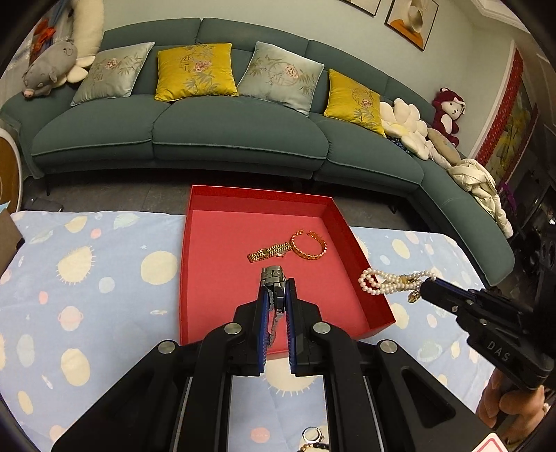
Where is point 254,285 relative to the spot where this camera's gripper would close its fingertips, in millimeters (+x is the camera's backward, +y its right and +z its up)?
(-138, -31, -31)

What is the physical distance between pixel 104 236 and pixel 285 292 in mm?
291

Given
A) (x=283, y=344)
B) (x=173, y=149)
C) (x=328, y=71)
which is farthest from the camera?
(x=328, y=71)

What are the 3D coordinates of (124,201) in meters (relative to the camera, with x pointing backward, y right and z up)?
(-0.785, -0.697, 0.144)

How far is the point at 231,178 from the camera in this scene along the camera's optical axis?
1.089 metres

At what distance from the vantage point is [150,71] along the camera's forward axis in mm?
754

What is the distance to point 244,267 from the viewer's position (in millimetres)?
283

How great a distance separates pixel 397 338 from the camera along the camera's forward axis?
0.842ft

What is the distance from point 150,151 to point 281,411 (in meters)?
0.844

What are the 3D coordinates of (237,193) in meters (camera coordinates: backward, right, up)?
(-0.324, -0.064, 0.062)

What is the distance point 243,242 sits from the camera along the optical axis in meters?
0.312

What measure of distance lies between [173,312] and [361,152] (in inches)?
37.66

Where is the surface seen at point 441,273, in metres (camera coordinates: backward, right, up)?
(-0.395, 0.380, -0.094)

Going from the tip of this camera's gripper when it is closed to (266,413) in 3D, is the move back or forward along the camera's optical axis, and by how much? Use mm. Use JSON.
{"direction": "forward", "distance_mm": 30}

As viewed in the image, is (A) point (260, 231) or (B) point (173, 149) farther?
(B) point (173, 149)

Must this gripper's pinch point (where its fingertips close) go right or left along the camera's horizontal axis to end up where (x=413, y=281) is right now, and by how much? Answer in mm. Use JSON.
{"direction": "right", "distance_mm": 113}

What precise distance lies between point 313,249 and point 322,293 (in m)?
0.079

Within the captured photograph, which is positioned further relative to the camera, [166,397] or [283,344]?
[283,344]

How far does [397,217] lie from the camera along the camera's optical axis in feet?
4.304

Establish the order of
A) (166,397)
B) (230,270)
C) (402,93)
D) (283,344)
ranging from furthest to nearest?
(402,93) > (230,270) > (283,344) > (166,397)

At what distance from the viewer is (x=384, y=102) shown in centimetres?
119.6

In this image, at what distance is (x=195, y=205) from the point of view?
318 millimetres

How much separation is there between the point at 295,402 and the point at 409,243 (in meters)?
0.415

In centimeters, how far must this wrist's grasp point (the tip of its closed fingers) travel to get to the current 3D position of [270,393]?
13.9

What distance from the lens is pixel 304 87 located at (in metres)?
0.959

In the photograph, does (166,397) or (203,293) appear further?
(203,293)

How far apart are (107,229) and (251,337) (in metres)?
0.304
